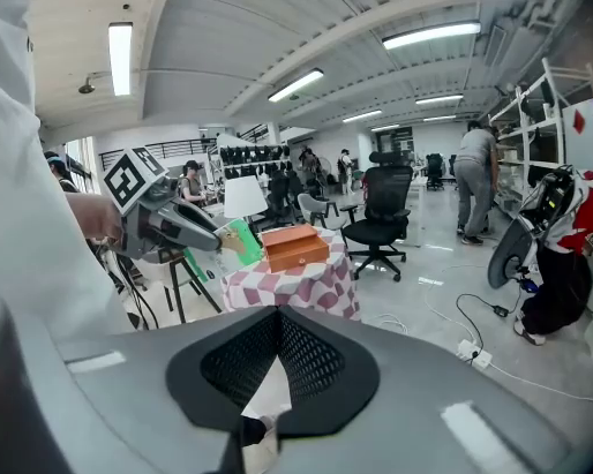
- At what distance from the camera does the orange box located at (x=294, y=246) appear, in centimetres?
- It's 77.0 centimetres away.
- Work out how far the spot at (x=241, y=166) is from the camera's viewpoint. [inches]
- Approximately 135.3 inches.
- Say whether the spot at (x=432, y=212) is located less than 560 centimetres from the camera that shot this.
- Yes
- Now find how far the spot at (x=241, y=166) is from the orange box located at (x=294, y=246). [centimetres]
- It's about 329.4 centimetres.
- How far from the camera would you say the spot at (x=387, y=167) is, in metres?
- Its depth is about 1.644 metres.
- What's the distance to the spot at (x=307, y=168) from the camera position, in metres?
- Somewhere near 4.477 metres.
